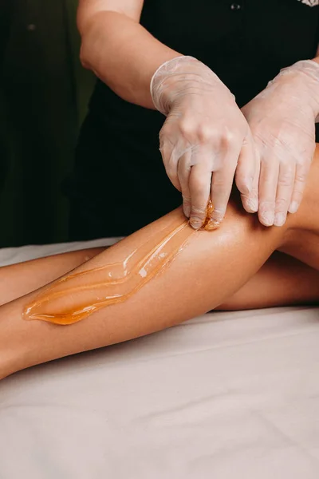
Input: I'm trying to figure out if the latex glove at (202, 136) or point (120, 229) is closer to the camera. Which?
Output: the latex glove at (202, 136)
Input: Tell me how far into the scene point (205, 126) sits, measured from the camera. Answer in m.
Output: 0.948 m
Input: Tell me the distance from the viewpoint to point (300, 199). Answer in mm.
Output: 994 mm
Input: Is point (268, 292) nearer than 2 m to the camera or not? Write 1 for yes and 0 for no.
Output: 1
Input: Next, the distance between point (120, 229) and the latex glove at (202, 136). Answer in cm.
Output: 46.7 cm
